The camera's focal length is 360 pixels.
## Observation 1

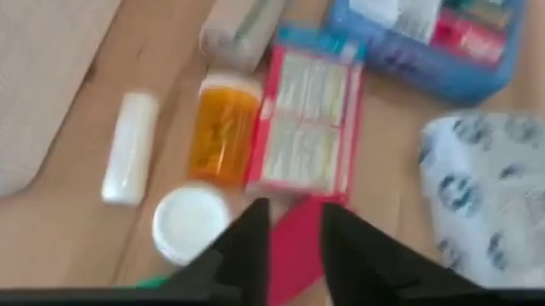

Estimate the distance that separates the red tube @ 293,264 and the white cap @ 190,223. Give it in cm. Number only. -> 7.4
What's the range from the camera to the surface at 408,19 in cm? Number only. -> 29.3
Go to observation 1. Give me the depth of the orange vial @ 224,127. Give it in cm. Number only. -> 26.0
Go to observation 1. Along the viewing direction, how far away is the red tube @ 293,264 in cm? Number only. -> 23.2
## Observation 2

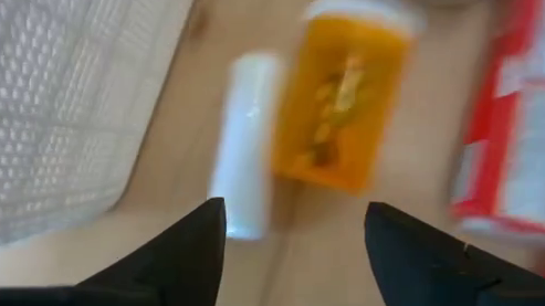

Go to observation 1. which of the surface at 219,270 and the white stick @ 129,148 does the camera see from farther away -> white stick @ 129,148
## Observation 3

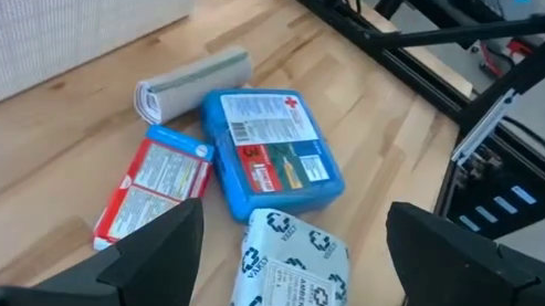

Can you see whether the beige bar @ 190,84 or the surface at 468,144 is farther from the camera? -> surface at 468,144
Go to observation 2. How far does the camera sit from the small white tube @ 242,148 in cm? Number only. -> 15.7
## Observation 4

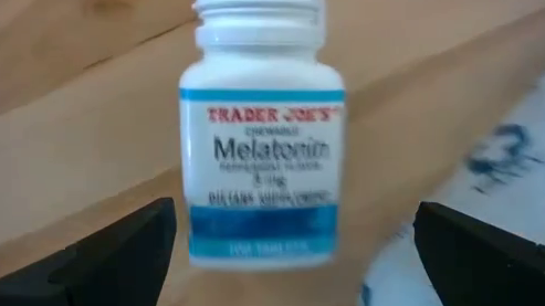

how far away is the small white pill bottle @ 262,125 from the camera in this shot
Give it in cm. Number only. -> 10.3
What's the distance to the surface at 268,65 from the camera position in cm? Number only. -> 10.2
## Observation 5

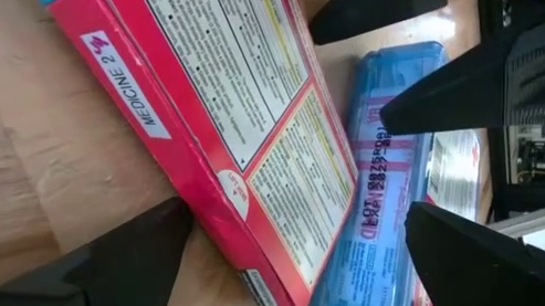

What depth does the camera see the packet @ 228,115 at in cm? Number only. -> 9.7
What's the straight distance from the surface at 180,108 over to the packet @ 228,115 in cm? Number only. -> 1.6
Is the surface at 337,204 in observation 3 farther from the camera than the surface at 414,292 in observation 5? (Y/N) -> Y
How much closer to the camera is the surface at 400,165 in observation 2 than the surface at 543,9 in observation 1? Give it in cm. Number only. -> 21.6
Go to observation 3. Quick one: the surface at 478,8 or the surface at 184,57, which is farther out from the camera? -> surface at 478,8
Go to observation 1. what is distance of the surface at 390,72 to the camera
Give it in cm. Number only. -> 31.3
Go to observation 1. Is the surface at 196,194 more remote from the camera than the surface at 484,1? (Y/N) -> N
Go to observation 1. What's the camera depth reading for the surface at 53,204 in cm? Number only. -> 25.0
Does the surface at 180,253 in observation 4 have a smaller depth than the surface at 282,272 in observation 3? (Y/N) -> Y
